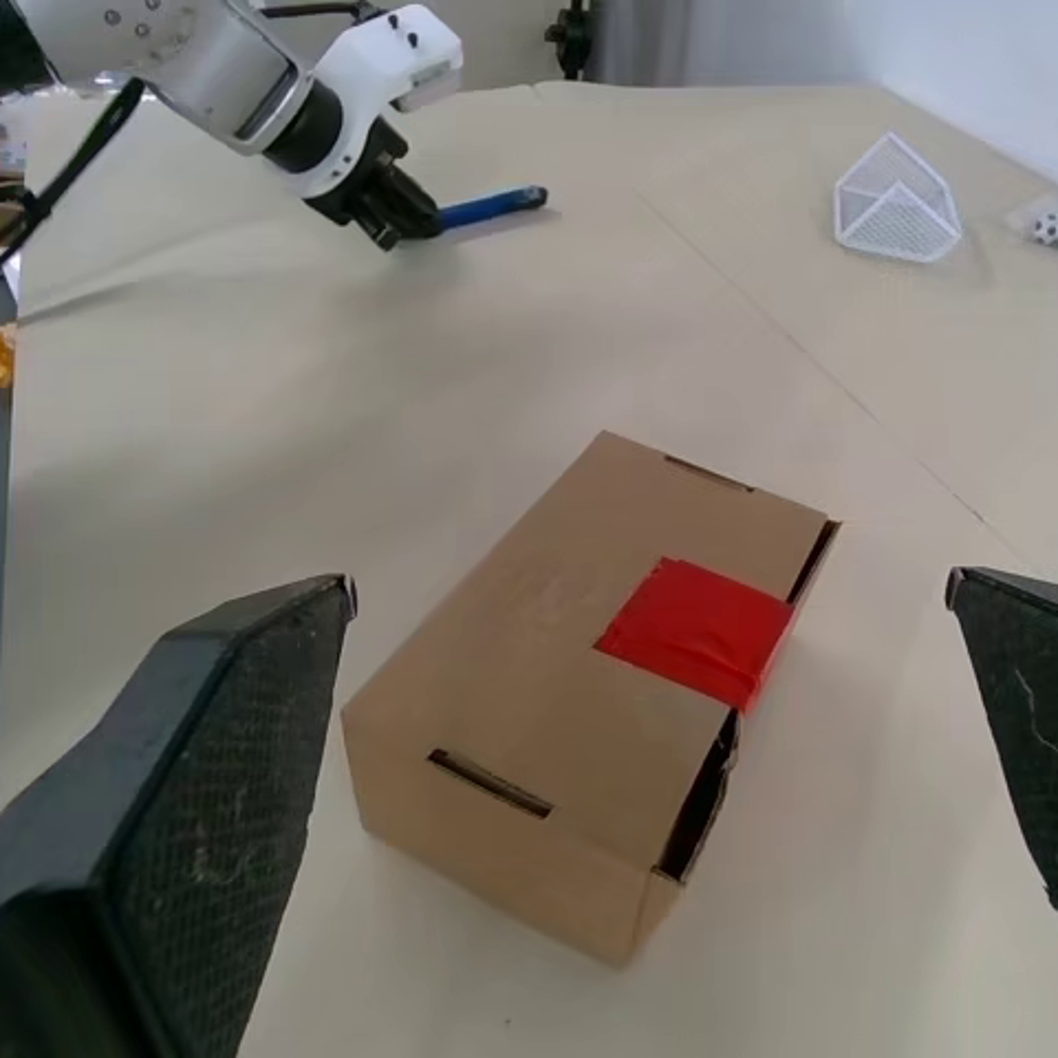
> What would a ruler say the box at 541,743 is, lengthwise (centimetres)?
~16cm
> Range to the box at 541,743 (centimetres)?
~21cm
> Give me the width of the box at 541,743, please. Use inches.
~4in
